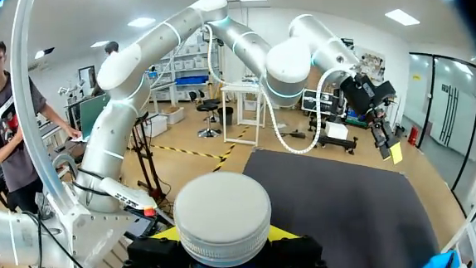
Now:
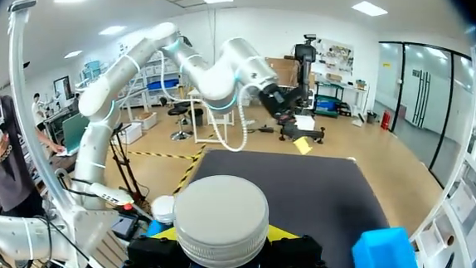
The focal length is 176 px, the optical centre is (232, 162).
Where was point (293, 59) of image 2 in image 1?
hidden
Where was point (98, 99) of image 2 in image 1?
[124, 68]
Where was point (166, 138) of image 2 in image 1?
[192, 134]
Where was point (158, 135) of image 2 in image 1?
[184, 131]
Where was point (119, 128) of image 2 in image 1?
[144, 116]
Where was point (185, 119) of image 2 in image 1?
[213, 117]
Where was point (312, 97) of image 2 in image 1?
[343, 105]
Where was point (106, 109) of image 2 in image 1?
[133, 84]
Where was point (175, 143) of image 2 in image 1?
[202, 140]
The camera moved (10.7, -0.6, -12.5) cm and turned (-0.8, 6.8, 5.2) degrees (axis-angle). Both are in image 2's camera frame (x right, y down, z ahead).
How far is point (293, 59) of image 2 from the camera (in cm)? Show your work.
In image 1: hidden, so can't triangulate
Estimated depth: about 318.9 cm
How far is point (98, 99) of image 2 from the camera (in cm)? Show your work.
In image 1: (124, 68)
Lens distortion: too large to triangulate
Estimated depth: about 42.1 cm
